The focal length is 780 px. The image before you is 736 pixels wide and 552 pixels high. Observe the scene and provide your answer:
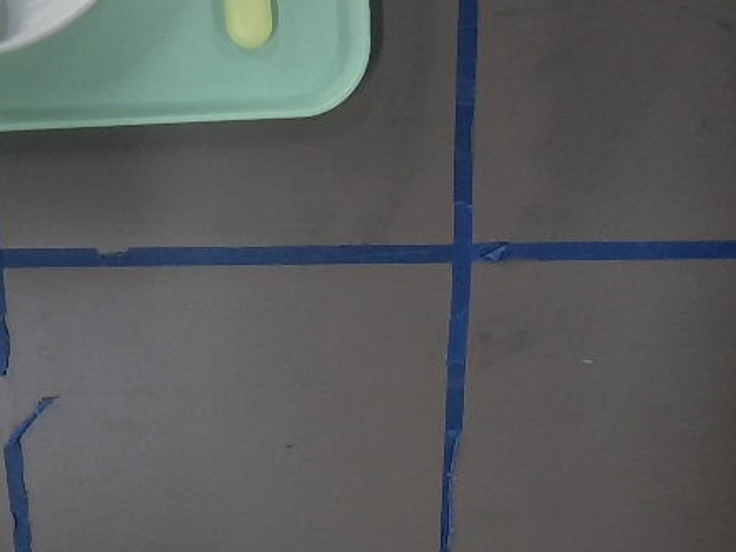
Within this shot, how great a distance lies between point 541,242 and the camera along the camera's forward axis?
0.41 m

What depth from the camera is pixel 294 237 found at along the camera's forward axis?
0.40 meters

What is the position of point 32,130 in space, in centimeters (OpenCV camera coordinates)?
(-16.5, -7.1, 38.0)

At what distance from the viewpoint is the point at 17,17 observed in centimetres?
36.5

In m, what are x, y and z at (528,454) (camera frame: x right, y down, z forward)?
(0.091, 0.101, 0.438)

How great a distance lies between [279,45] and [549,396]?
0.23 metres

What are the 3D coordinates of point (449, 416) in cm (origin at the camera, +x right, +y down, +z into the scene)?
(4.5, 7.8, 42.9)

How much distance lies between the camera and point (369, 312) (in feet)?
1.35

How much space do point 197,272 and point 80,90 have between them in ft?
0.34

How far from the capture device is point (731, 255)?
0.42 meters

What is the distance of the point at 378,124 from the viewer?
392mm

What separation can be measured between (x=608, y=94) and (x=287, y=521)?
0.943 ft

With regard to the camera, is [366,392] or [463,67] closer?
[463,67]

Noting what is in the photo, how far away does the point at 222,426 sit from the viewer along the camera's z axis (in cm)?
42.0

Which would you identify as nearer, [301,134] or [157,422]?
[301,134]

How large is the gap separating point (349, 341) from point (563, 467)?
5.70 inches

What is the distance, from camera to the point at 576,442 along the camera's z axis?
43.8 centimetres

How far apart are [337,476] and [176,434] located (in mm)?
93

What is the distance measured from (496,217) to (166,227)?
0.559 ft

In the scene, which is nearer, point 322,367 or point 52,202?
point 52,202

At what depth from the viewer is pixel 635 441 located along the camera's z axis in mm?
441

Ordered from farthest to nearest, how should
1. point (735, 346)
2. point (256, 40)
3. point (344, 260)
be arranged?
point (735, 346), point (344, 260), point (256, 40)

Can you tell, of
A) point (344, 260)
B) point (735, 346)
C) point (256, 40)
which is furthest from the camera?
point (735, 346)
